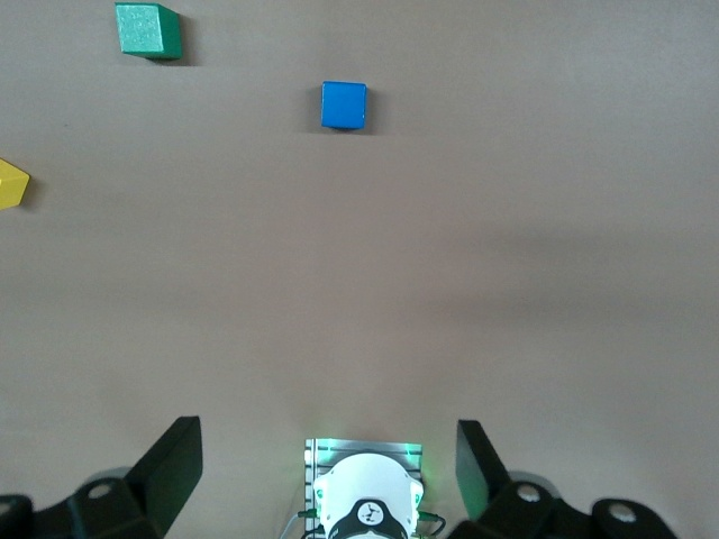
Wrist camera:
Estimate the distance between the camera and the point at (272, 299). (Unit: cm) From the viewpoint of this photo, the point at (272, 299) is 64.0 centimetres away.
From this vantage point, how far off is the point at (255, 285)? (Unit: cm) The distance from the camera to the point at (255, 285) is 63.4 centimetres.
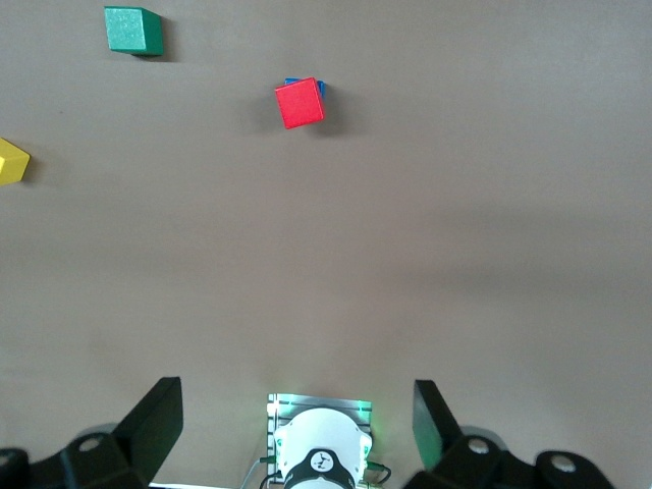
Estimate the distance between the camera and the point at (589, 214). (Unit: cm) From the viewpoint of this photo, the point at (589, 214) is 60.0 centimetres away.
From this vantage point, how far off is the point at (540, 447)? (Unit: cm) The distance from the camera to the point at (540, 447) is 76.2 centimetres.
